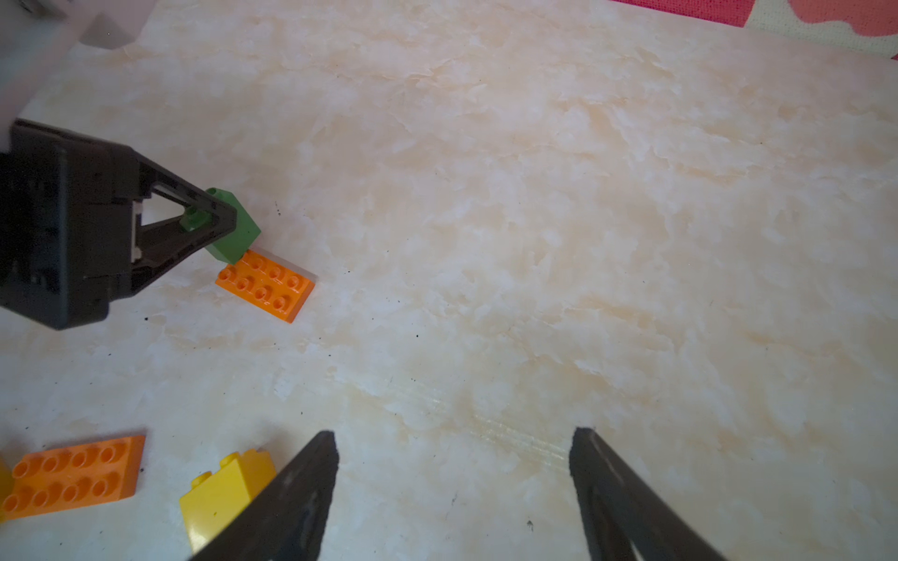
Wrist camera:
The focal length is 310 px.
Sliding the yellow brick @ (220,495) straight sideways out of the frame, which way is the longer trip, right or left? right
Suppose a toy car drives from the green lego brick @ (232,246) straight to the photo's left side. Does it have to cross the middle of the photo? no
Which half of the photo could be discarded by mistake without losing the orange brick @ (276,289), left or right? right
In pixel coordinates with the origin at the top-left and y increasing downward, which has the smaller y value: the yellow brick @ (220,495) or the orange brick @ (276,289)? the orange brick
If this photo were mirrored horizontally, on which side of the green lego brick @ (232,246) would the gripper appear, right or left? left
